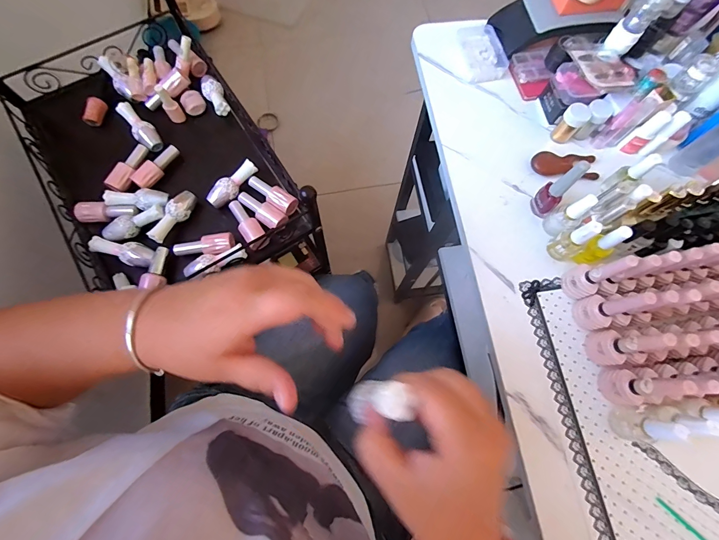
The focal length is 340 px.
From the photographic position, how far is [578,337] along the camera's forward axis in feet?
1.346

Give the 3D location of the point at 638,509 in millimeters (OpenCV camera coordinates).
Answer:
(291, 250, 359)

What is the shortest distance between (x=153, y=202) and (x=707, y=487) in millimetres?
791

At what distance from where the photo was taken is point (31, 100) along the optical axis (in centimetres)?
60.2

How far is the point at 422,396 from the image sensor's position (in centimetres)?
22.8

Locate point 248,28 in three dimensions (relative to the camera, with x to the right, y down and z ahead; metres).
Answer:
(-0.495, -1.076, 1.534)

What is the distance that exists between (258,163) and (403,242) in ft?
1.611

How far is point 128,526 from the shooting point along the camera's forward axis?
20.1 cm

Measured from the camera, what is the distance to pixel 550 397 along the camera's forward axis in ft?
1.276

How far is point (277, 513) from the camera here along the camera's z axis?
252mm

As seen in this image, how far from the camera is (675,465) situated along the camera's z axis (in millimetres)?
376

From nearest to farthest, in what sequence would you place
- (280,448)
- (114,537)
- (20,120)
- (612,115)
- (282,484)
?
(114,537) → (282,484) → (280,448) → (612,115) → (20,120)

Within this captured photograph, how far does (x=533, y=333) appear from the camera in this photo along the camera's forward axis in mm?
410

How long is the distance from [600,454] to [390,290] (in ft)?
2.672

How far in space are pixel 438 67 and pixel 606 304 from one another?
1.392 ft

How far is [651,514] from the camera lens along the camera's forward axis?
1.176 feet

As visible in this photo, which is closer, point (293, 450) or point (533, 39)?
point (293, 450)

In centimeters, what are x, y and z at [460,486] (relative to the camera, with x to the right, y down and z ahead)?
(6.2, 13.3, 21.1)

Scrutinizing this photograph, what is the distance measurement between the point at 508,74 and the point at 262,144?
39.7 centimetres

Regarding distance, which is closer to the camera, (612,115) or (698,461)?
(698,461)

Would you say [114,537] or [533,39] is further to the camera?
[533,39]

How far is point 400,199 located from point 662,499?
742 mm

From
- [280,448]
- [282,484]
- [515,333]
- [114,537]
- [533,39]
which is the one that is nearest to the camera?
[114,537]
